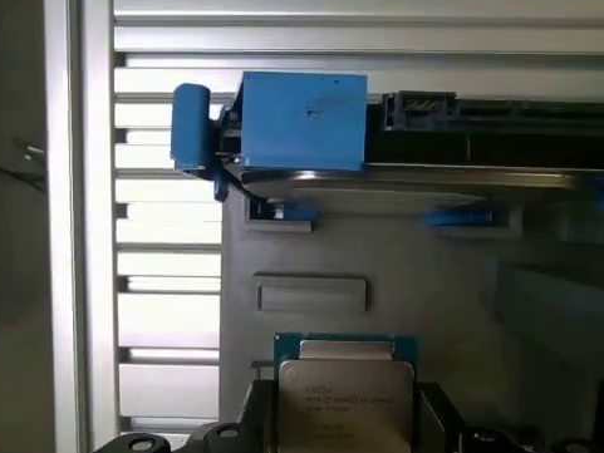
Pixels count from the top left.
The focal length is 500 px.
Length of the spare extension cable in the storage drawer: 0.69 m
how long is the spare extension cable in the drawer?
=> 0.69 m
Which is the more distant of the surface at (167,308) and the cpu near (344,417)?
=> The surface at (167,308).
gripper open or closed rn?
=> It's closed on the object between its fingers.
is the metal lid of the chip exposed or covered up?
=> The metal lid is exposed, with printed markings visible on it.
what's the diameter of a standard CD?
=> A standard CD is 120 mm in diameter.
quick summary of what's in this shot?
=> A gripper holds a computer processor over a grey panel and ridged metal surface, with a blue block and dark hardware nearby.
